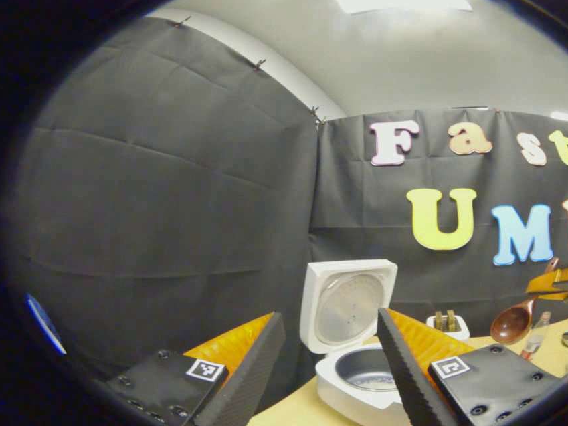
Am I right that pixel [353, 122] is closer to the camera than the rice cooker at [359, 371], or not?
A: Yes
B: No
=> B
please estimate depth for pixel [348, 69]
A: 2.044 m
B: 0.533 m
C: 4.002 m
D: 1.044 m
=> A
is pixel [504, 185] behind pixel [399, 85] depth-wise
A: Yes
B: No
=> B
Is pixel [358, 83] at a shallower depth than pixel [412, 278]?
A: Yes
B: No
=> B
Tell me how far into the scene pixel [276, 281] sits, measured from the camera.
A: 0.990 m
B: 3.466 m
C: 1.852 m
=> A
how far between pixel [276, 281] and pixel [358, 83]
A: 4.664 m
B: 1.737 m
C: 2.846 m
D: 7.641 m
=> C
